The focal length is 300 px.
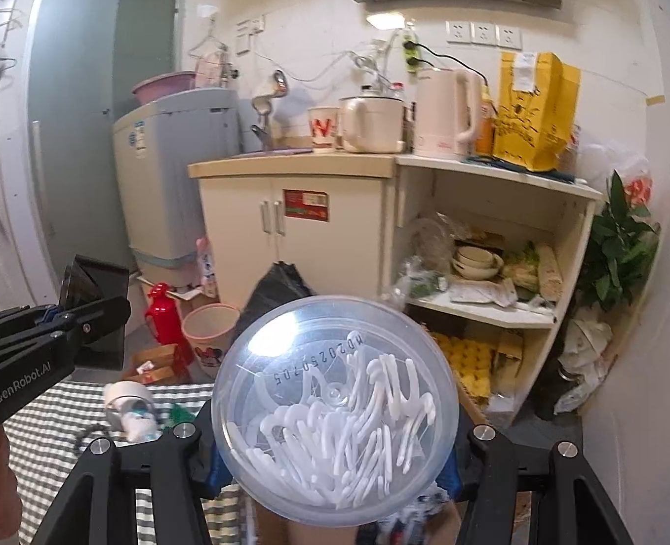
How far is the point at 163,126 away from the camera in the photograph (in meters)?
0.89

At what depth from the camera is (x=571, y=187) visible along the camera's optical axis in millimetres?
489

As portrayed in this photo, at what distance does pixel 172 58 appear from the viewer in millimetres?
1237

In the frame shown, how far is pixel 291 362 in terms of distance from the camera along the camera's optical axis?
0.09 metres

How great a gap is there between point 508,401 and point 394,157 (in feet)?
2.78

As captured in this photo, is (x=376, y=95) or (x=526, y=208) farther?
(x=526, y=208)

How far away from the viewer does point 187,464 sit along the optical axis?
0.06 meters

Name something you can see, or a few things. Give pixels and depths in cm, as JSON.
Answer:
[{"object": "washing machine", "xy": [171, 172], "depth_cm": 97.2}, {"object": "kettle", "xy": [445, 110], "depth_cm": 62.8}, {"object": "cream cabinet", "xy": [295, 227], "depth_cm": 85.6}]

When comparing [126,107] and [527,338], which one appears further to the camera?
[126,107]

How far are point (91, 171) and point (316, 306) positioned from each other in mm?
1531

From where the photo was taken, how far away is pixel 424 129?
68.0 cm

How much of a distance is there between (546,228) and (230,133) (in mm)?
1283

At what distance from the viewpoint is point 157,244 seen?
1092mm

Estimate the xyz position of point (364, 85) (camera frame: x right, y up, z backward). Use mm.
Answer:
(104, 663, -934)

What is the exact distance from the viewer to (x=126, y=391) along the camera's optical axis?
1.042 feet

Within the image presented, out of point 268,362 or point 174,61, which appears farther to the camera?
point 174,61

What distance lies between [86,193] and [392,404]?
155.4cm

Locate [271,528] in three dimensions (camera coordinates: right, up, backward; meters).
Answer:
(-0.063, -0.251, -0.218)
